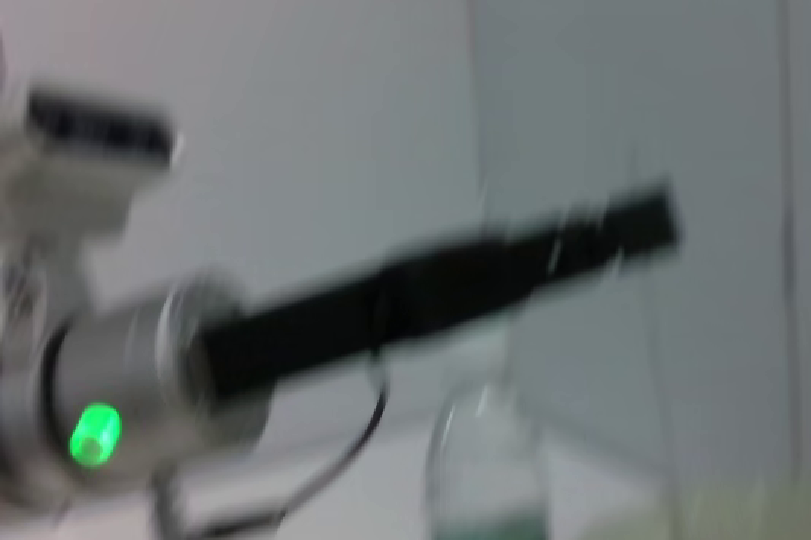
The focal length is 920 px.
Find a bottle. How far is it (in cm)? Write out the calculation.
Pixel: (484, 476)
Edges: (426, 471), (542, 471)
Size in pixels = 542 - 426 = 116 px
True size ≈ 5.6 cm
Distance = focal length · true size / size in pixels = 920 · 5.6 / 116 = 44.4 cm
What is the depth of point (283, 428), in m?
0.839
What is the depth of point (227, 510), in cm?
74.0
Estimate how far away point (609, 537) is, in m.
0.510
